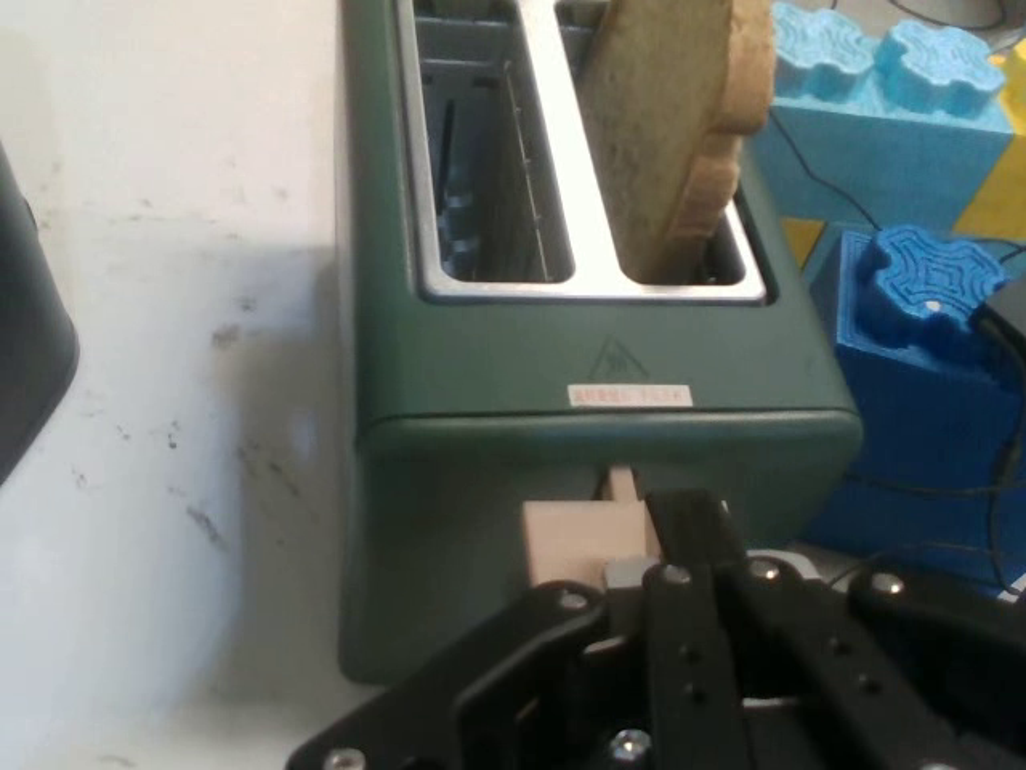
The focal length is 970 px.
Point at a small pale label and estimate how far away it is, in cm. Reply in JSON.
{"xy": [585, 397], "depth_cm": 22.7}
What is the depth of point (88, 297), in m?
0.417
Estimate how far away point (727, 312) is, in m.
0.251
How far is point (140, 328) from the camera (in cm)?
41.1
